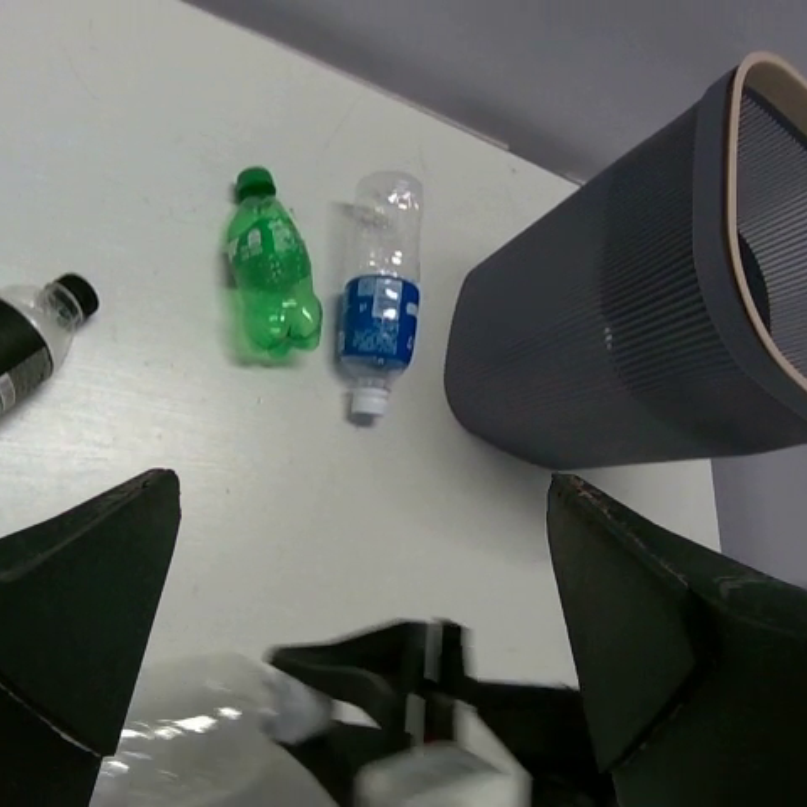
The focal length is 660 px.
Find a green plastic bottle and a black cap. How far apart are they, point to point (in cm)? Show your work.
Green plastic bottle: at (264, 242), depth ≈ 50.1 cm
Black cap: at (81, 290), depth ≈ 44.7 cm
Gap in the image plane ≈ 12.4 cm
Depth gap = 50.1 − 44.7 = 5.4 cm
Distance = √(gap in the image plane² + depth gap²) = √(12.4² + 5.4²) = 13.5 cm
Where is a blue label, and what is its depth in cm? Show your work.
Pixel: (380, 320)
Edge pixels: (375, 362), (384, 275)
Span in the image = √((384 − 375)² + (362 − 275)²) = 87 px
Actual span ≈ 7.3 cm
Distance from the camera = focal length × actual span ÷ span in the image = 660 × 7.3 ÷ 87 = 55.4 cm
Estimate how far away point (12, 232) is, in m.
0.46
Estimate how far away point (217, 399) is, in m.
0.51
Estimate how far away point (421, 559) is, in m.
0.58
